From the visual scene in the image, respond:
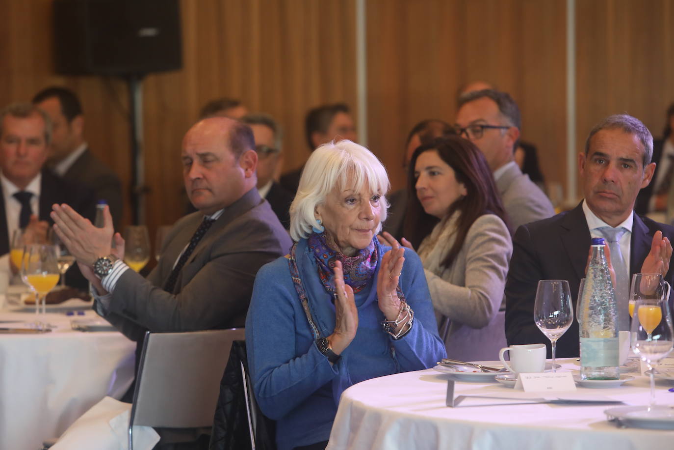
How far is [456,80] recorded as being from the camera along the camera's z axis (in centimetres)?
1579

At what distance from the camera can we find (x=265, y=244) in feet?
21.5

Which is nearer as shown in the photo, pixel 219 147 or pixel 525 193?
pixel 219 147

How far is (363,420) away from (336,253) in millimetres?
1324

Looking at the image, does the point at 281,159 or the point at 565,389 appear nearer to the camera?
the point at 565,389

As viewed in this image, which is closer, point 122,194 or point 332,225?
point 332,225

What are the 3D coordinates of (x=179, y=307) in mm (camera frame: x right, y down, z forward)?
(-546, 286, 6289)

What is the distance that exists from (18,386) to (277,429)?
1.54 metres

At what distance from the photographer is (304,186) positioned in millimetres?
5375

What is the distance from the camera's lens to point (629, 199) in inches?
234

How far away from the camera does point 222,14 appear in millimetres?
14891

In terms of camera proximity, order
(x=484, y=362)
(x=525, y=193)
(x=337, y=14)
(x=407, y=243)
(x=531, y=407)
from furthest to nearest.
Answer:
(x=337, y=14) → (x=525, y=193) → (x=407, y=243) → (x=484, y=362) → (x=531, y=407)

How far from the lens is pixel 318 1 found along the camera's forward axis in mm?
15484

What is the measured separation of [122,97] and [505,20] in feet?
11.5

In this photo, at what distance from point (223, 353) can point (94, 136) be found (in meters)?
8.83

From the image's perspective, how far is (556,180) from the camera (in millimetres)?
15953

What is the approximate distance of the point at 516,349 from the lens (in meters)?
4.32

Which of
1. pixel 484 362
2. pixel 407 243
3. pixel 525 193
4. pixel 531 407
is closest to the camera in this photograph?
pixel 531 407

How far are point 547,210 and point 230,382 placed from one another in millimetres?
3541

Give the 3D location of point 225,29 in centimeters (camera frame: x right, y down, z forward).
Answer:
(-91, -160, 1491)

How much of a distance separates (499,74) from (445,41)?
55cm

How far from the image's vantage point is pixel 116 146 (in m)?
14.5

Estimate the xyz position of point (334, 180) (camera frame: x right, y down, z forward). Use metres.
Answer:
(-0.01, -0.13, 5.26)
